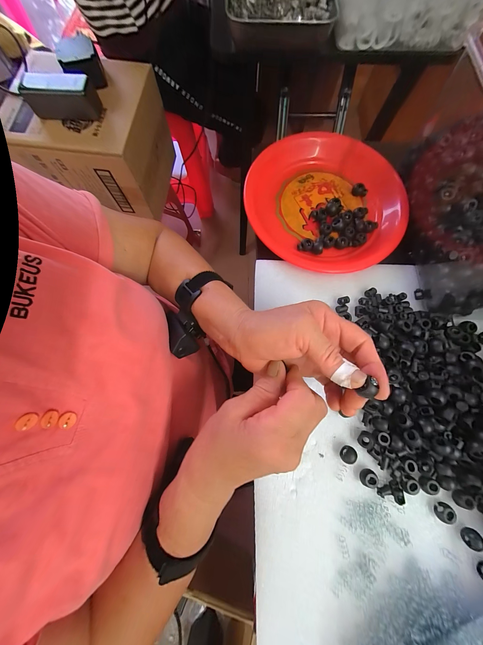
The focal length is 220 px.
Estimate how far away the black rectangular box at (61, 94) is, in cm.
44.1
